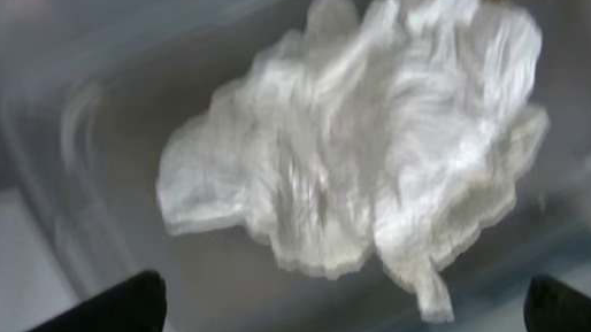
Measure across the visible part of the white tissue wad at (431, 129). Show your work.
Physical size ≈ 14.3 cm
Endpoints: (250, 69), (530, 163)
Size in the image = √((530 - 250)² + (163 - 69)²) = 295 px
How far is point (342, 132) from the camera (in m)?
0.16
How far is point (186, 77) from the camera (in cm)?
18.6
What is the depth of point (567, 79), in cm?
20.9
